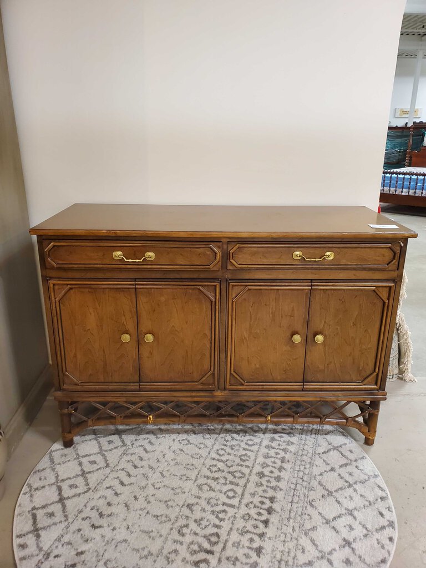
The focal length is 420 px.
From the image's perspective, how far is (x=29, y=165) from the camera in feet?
6.55

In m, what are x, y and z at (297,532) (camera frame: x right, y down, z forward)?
(0.28, 0.84, 1.41)

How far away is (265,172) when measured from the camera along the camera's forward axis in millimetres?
2043

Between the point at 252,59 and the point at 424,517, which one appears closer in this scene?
the point at 424,517

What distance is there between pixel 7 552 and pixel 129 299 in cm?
91

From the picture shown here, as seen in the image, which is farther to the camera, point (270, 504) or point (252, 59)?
point (252, 59)

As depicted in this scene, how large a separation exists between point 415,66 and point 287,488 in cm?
1014

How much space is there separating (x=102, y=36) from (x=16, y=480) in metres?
1.89

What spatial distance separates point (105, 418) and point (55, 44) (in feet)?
5.46

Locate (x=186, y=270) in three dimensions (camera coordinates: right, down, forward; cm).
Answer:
(-10, -5, 159)

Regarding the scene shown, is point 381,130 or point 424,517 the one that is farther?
point 381,130

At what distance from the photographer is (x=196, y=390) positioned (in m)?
1.74

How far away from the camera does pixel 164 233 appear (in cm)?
152

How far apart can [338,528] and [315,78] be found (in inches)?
72.5

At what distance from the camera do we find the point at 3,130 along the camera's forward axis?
179 centimetres

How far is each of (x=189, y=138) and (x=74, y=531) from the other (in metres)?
1.66

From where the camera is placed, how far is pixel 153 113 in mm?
1948

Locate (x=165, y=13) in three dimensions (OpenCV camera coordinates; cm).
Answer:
(-21, -118, 183)

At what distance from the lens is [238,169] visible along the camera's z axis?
2.04m

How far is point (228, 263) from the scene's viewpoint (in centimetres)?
158

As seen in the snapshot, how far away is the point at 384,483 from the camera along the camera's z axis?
164cm
